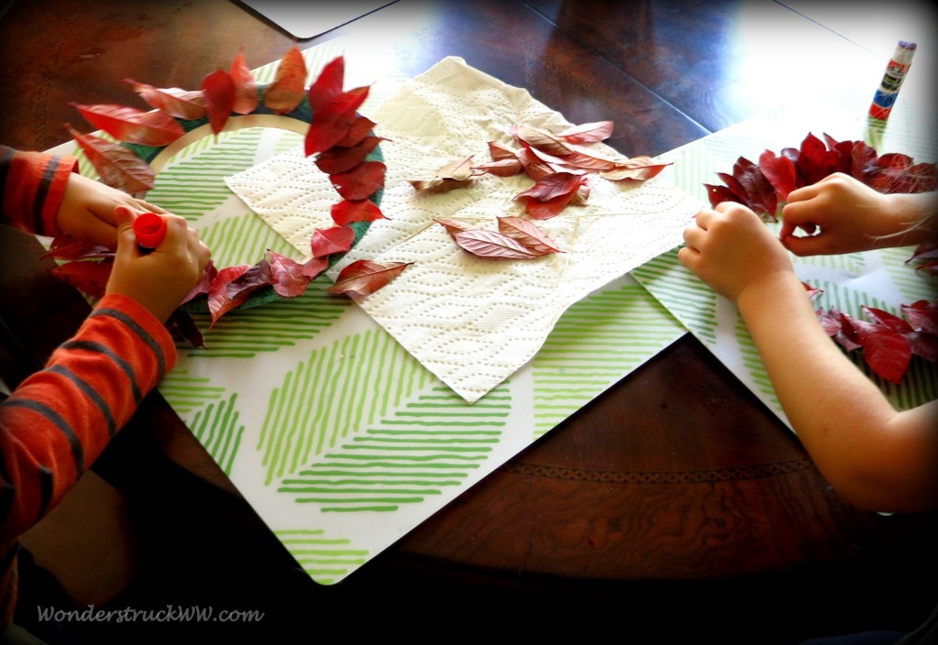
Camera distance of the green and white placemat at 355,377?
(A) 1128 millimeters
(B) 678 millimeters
(B) 678 millimeters
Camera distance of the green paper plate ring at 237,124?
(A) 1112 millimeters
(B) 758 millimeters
(B) 758 millimeters
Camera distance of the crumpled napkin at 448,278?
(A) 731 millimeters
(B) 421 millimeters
(A) 731 millimeters
